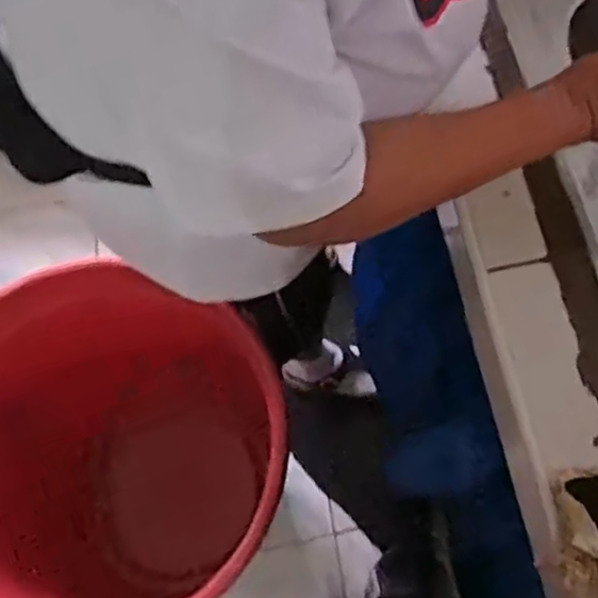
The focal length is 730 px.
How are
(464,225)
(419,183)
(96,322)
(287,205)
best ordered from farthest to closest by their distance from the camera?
(96,322)
(464,225)
(419,183)
(287,205)

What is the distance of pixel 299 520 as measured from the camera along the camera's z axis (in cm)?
136.9

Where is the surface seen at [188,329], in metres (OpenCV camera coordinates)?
(-0.171, 0.046, 1.173)

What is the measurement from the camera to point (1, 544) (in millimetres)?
1030

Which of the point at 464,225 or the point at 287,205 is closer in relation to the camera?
the point at 287,205

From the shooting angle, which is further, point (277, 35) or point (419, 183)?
point (419, 183)

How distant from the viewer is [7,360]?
1029 mm

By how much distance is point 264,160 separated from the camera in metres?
0.413

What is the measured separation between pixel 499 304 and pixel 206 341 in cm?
65.0

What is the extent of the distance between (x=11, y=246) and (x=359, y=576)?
958 millimetres

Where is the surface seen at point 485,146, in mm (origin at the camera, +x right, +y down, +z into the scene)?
(134, -110, 504)

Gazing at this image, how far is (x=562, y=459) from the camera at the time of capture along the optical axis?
1.852 feet

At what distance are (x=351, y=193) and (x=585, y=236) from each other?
28.4 cm

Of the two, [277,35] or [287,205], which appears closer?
[277,35]

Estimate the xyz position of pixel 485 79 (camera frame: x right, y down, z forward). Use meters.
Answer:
(0.188, -0.221, 0.704)

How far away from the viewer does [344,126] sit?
1.463ft

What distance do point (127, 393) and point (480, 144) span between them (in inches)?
31.13

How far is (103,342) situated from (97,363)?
3.2 cm

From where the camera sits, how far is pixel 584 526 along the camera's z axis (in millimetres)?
515

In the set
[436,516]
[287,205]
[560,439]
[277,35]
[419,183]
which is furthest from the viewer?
[436,516]

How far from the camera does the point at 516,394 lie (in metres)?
0.590

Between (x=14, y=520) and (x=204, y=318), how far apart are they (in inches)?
14.95

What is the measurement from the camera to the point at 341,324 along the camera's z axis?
1361mm
